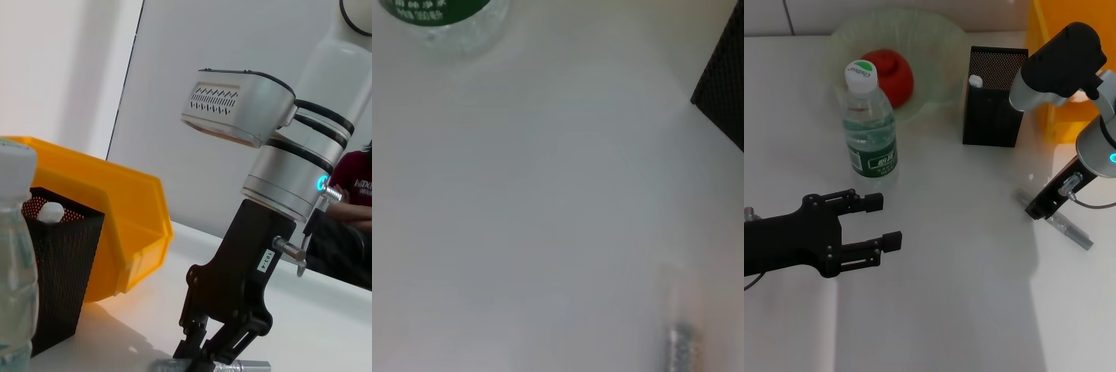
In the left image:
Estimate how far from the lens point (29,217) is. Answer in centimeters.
32.2 centimeters
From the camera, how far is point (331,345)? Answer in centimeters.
52.3 centimeters
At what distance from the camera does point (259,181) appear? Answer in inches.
13.6 inches
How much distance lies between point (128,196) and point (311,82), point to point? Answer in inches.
10.5 inches
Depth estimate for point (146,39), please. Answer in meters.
0.833 meters
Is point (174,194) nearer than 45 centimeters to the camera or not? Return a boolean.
false
